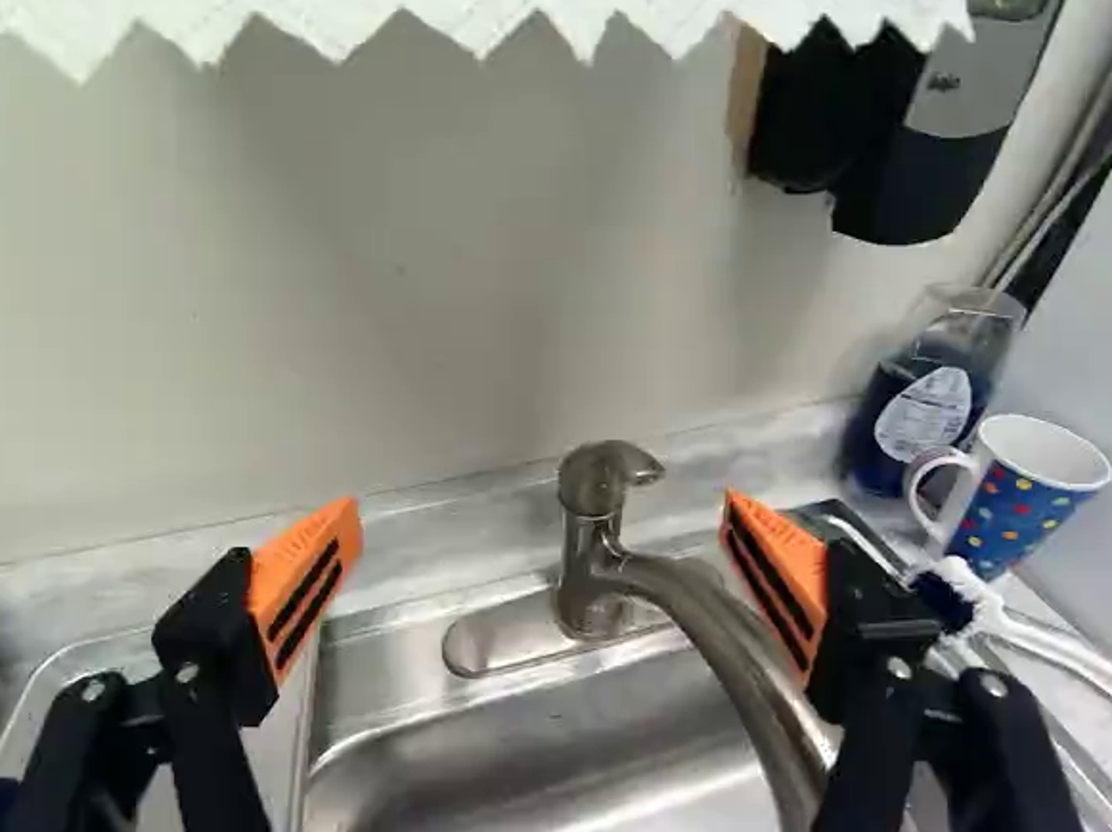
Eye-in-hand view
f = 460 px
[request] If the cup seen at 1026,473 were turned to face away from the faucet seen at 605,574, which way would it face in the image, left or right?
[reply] right
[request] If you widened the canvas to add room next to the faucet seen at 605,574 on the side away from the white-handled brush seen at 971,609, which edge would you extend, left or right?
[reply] left
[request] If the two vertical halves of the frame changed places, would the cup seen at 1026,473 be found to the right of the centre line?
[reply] no
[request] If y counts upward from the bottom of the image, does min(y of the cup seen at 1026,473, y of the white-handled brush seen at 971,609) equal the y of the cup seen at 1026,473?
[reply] no
